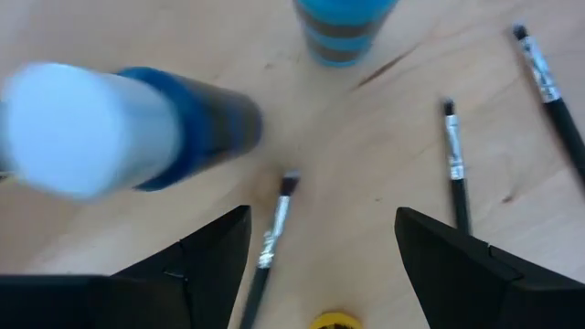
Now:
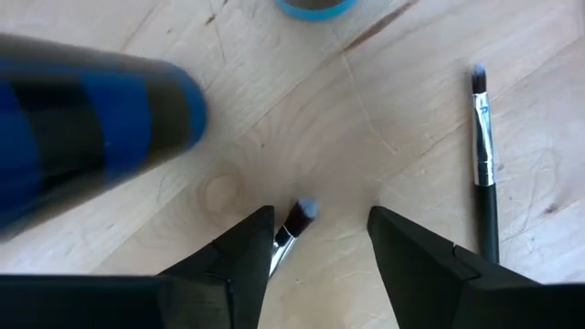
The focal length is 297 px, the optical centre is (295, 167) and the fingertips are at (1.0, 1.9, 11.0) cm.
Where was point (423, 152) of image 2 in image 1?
[412, 155]
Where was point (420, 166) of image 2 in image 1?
[411, 165]
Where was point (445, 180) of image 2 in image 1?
[429, 175]
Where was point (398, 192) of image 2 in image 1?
[396, 183]
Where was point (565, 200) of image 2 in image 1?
[517, 193]
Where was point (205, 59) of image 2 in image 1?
[263, 90]
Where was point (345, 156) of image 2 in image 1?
[357, 157]
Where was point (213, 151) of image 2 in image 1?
[264, 152]
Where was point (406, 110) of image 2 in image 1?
[400, 126]
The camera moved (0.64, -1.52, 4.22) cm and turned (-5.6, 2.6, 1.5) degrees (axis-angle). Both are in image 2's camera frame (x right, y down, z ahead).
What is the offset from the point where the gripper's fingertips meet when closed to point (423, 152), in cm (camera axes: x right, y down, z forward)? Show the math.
Match in image 1: (412, 155)
Lens distortion: small
Without the rotation = (412, 155) rotated by (5.6, -2.6, -1.5) degrees = (397, 123)
Disparity in y = 123 - 152 = -29 px
Pixels from centre = 123 - 167 = -44 px
Depth = (focal length * move down - pixels from centre * move ahead) / disparity = (297 * (-1.52) - (-44) * 4.22) / (-29) = (-451.44 - (-185.68)) / (-29) = -265.76 / (-29) = 9.2 cm
Right of the camera = (x - centre x) * depth / focal length = (423 - 295) * 9.2 / 297 = 4.0 cm
Down from the camera = (y - centre y) * depth / focal length = (152 - 167) * 9.2 / 297 = -0.5 cm
From the fingertips = (right, down, depth) - fingertips = (4.0, -0.5, 9.2) - (1.0, 1.9, 11.0) = (3.0, -2.4, -1.8) cm
Would the fingertips close on that exact spot? no
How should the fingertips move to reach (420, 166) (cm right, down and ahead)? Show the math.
Match in image 1: (411, 165)
Lens distortion: small
Without the rotation = (411, 165) rotated by (5.6, -2.6, -1.5) degrees = (396, 133)
Disparity in y = 133 - 166 = -33 px
Pixels from centre = 133 - 167 = -34 px
Depth = (focal length * move down - pixels from centre * move ahead) / disparity = (297 * (-1.52) - (-34) * 4.22) / (-33) = (-451.44 - (-143.48)) / (-33) = -307.96 / (-33) = 9.3 cm
Right of the camera = (x - centre x) * depth / focal length = (420 - 295) * 9.3 / 297 = 3.9 cm
Down from the camera = (y - centre y) * depth / focal length = (166 - 167) * 9.3 / 297 = 0.0 cm
From the fingertips = (right, down, depth) - fingertips = (3.9, 0.0, 9.3) - (1.0, 1.9, 11.0) = (2.9, -1.9, -1.7) cm
Would the fingertips close on that exact spot? no
